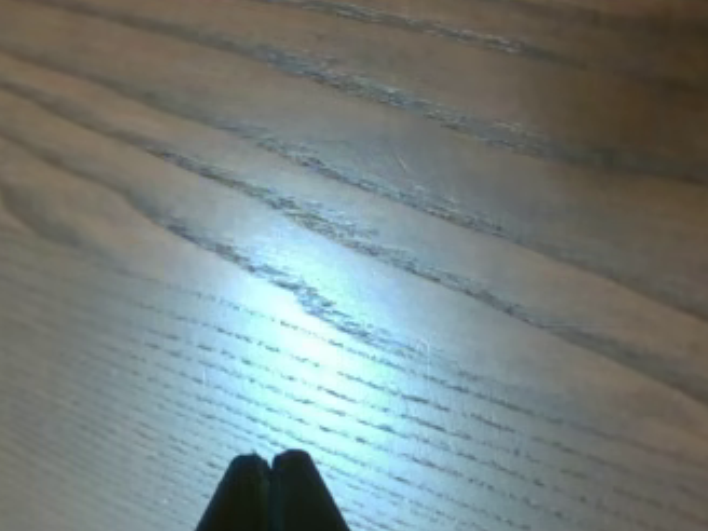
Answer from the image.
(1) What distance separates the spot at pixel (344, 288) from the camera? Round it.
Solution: 6 inches
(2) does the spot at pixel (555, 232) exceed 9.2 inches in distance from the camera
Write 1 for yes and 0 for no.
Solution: 0
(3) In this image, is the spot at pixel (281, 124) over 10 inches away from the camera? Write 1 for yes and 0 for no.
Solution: 0
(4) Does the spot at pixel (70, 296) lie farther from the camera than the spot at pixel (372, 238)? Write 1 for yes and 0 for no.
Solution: 1
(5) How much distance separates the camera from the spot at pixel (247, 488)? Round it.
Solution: 3 inches
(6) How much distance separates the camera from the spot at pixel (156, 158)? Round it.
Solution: 6 inches
